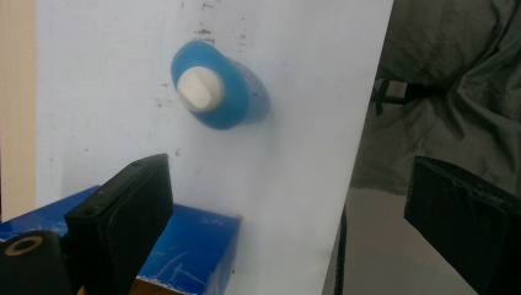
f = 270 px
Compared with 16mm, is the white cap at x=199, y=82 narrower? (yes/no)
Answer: No
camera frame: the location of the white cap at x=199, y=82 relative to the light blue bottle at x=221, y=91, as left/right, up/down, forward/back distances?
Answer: Left 14mm / up 4mm / back 8mm
